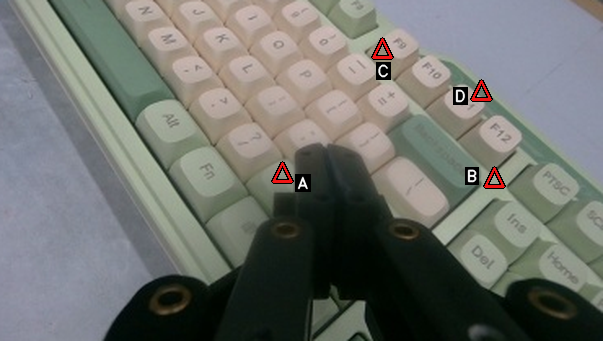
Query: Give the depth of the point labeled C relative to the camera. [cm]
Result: 15.7
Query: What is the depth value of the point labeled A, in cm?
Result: 11.9
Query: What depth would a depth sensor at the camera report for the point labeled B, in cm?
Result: 14.2
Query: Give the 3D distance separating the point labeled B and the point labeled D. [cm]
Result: 4.6
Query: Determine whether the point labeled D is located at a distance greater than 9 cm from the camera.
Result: Yep
